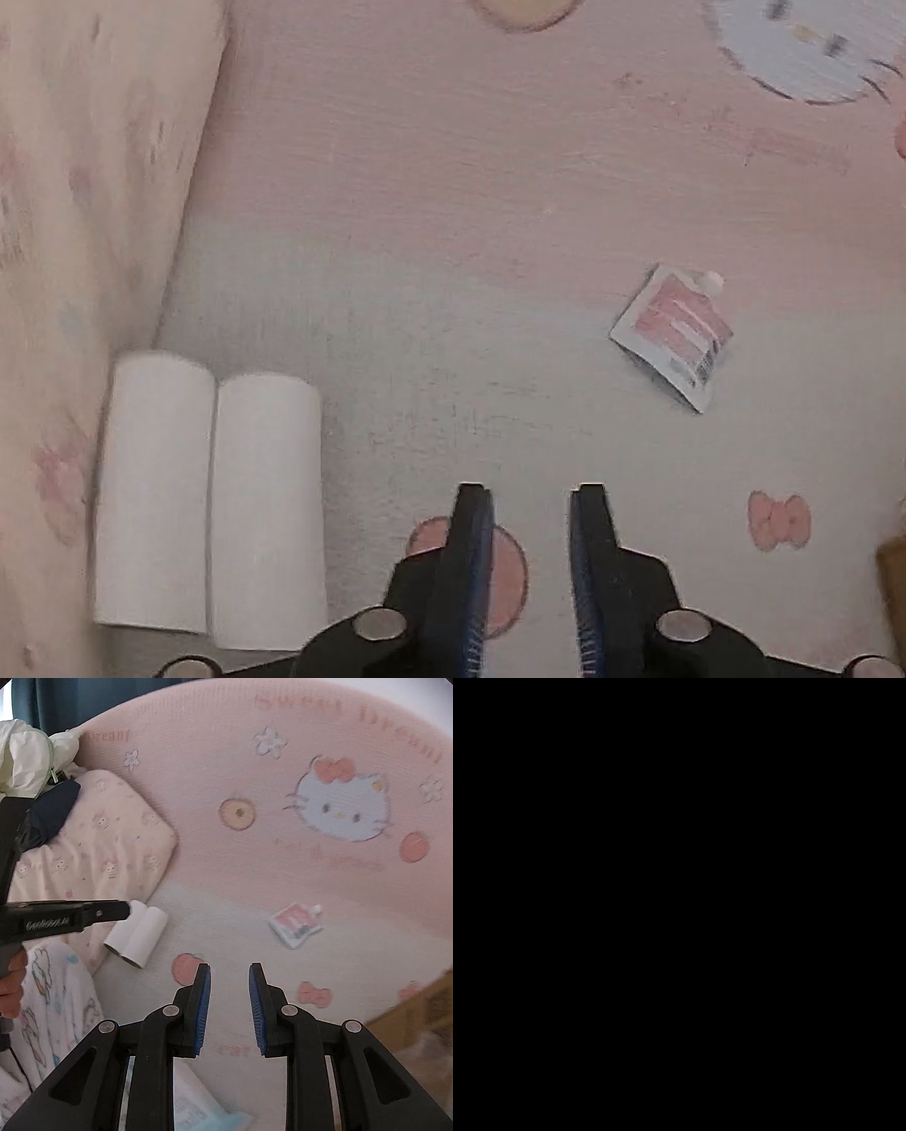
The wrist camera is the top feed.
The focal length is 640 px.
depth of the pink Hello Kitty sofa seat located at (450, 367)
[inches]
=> Roughly 12.0 inches
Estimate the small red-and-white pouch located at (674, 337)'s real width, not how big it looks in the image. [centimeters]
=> Roughly 6.6 centimeters
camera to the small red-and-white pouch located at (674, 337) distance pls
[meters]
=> Roughly 0.377 meters
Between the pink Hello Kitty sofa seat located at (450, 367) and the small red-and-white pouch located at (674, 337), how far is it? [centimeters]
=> Roughly 14.3 centimeters
